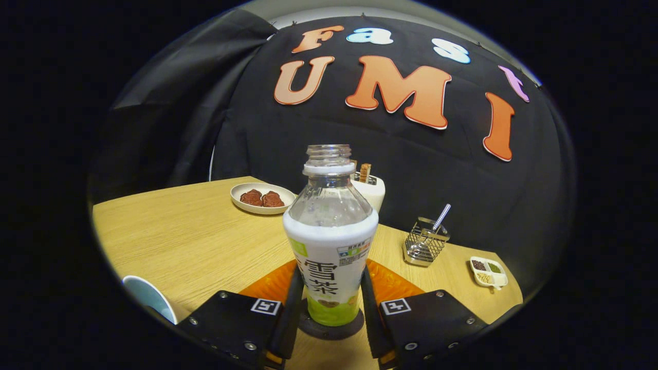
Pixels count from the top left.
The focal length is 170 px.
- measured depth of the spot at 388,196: 48 centimeters
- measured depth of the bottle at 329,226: 8 centimeters
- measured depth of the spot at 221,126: 71 centimeters
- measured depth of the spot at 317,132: 54 centimeters
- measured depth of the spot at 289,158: 60 centimeters
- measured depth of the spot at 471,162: 36 centimeters
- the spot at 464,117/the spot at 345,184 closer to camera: The spot at 345,184
